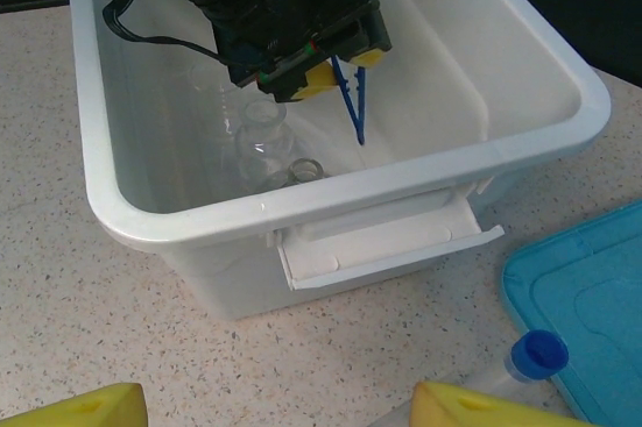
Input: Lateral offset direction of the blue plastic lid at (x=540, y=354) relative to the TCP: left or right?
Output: right
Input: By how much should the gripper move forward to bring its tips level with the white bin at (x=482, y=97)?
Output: ~8.3 inches
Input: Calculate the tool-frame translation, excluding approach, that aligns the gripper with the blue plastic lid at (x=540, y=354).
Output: right by 3.6 inches / down by 1.3 inches
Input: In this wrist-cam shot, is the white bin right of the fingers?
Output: yes
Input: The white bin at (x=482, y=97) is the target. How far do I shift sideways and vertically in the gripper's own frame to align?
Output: right by 4.9 inches / up by 1.1 inches
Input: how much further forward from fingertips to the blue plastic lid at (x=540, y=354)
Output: ~2.1 inches
